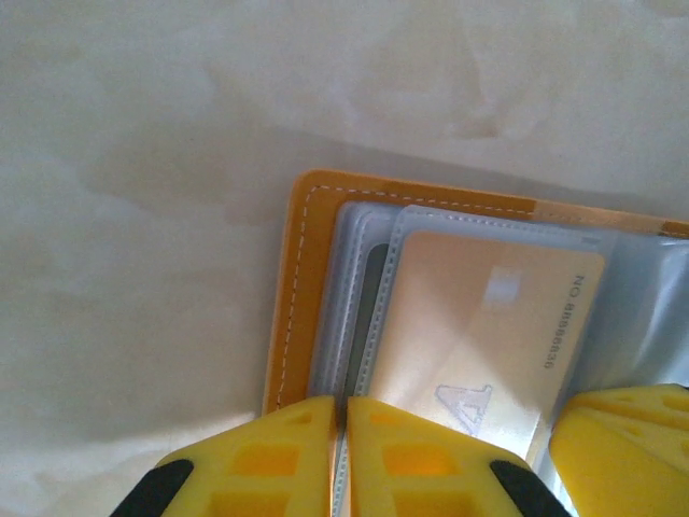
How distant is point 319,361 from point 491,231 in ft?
0.154

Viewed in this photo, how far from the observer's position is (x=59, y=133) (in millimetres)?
75

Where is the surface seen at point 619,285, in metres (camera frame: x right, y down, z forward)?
(0.074, 0.006, 0.110)

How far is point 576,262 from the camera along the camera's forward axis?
0.331 feet

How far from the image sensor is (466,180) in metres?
0.100

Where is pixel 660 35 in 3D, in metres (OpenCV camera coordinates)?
(0.080, -0.056, 0.104)

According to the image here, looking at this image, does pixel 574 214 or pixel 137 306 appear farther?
pixel 574 214

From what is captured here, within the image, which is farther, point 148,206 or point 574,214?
point 574,214

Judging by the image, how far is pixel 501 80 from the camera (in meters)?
0.096

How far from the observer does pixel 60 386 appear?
0.282ft

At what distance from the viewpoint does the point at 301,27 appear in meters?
0.081

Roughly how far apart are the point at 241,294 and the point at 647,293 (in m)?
0.107

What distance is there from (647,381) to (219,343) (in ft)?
0.402

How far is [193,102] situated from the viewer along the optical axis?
0.080m

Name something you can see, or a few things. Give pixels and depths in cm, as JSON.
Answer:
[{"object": "gold card", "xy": [479, 323], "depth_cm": 9.7}, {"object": "holder", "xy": [293, 291], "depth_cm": 8.7}]

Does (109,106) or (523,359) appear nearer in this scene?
(109,106)

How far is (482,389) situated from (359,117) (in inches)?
2.75

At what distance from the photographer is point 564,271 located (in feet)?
0.329
